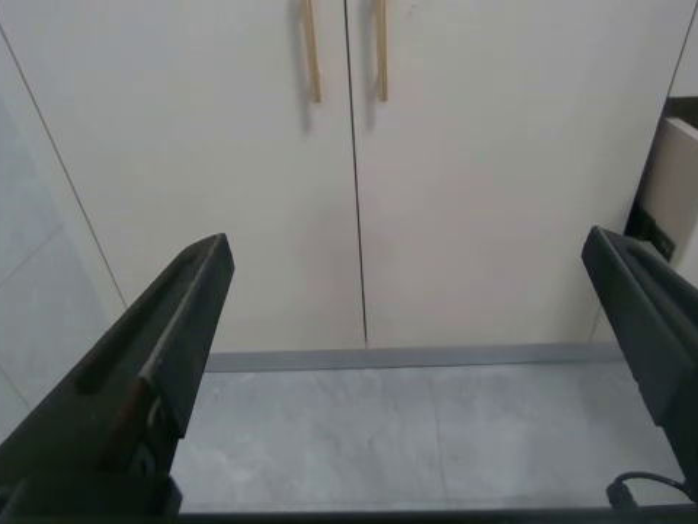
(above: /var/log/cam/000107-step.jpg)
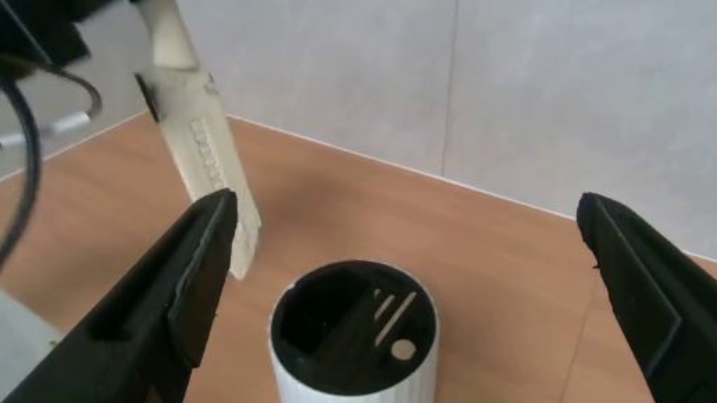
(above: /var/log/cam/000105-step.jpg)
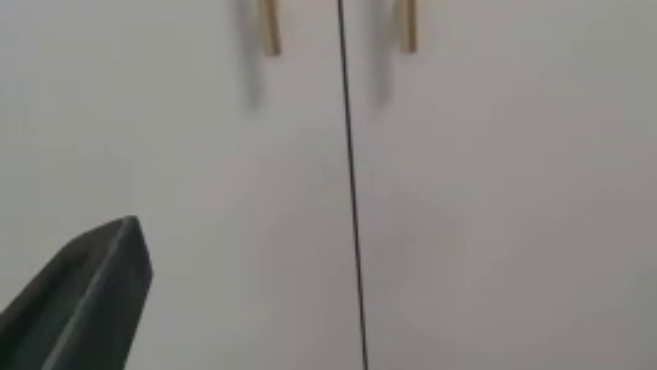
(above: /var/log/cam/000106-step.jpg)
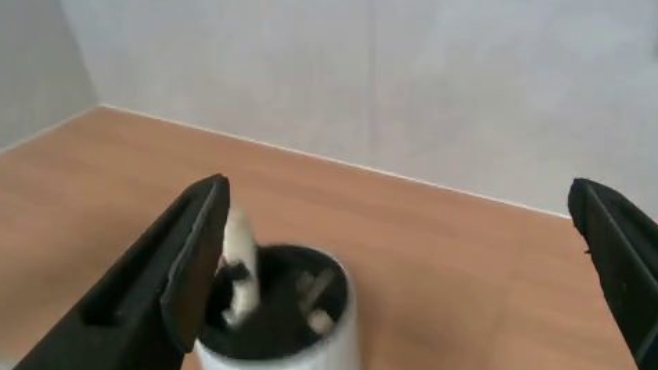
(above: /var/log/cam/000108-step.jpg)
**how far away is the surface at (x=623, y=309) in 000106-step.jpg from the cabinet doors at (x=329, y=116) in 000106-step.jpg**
293 mm

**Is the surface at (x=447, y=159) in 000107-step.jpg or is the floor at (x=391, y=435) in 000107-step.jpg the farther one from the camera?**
the floor at (x=391, y=435) in 000107-step.jpg

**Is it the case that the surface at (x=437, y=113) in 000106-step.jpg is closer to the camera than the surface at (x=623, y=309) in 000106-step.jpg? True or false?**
true

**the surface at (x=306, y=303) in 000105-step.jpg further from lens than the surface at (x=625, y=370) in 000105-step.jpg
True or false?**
false

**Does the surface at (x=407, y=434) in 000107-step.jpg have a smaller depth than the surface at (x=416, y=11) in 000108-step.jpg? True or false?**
false

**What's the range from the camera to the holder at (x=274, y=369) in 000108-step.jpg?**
370 mm

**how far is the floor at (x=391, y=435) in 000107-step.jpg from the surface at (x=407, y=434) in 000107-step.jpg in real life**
30 mm

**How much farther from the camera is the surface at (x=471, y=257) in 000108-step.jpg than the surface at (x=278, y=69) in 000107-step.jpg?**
160 mm

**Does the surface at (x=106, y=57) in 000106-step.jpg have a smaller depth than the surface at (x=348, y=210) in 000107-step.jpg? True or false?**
true

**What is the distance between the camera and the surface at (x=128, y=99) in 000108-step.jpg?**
1181 mm

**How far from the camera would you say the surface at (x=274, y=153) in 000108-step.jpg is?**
1052 mm

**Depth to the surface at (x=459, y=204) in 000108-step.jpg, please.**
867 mm

